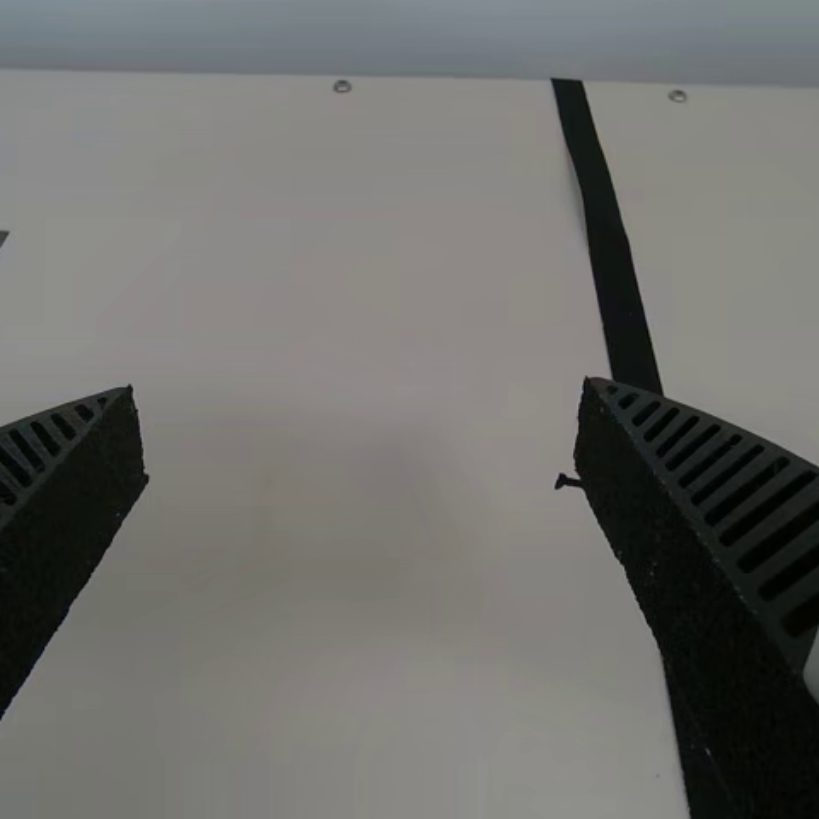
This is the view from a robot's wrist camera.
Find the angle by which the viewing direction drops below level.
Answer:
Around 54 deg.
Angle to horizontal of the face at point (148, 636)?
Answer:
Around 0 deg.
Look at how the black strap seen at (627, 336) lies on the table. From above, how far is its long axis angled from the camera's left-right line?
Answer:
Around 89 deg.
